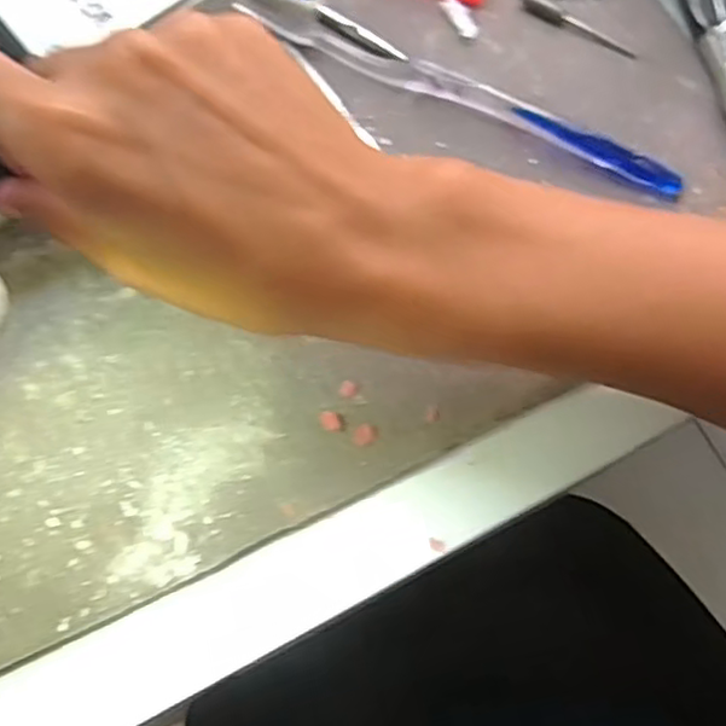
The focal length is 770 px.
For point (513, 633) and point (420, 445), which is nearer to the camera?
point (420, 445)

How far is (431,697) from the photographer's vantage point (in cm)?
43.8

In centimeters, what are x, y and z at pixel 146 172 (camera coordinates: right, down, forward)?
(-5.4, -4.8, 19.3)

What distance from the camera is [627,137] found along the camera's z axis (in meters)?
0.306

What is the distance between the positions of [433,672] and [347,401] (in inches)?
9.62

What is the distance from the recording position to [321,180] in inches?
8.15

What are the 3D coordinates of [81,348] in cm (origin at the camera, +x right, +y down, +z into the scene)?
(-9.7, -0.5, 26.9)

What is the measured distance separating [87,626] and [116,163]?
5.56 inches

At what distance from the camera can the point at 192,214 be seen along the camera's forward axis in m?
0.198

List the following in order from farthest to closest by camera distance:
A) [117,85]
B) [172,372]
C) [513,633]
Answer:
[513,633] > [172,372] > [117,85]

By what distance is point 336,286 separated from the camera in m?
0.210

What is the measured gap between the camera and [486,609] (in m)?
0.452

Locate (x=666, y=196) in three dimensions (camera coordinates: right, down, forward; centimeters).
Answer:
(11.6, -6.4, 29.2)

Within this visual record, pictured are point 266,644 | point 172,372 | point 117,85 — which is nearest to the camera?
point 117,85

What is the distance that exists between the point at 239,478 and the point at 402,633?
9.33 inches

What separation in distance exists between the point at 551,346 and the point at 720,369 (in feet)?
0.156

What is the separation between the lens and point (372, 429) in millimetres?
262

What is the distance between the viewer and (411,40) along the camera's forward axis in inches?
12.39

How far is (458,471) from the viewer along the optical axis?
26.3 centimetres

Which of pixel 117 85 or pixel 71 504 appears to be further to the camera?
pixel 71 504

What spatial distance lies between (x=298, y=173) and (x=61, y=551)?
142 millimetres

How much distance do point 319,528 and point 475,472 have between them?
5.6 cm

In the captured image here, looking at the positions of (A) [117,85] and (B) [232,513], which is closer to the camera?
(A) [117,85]
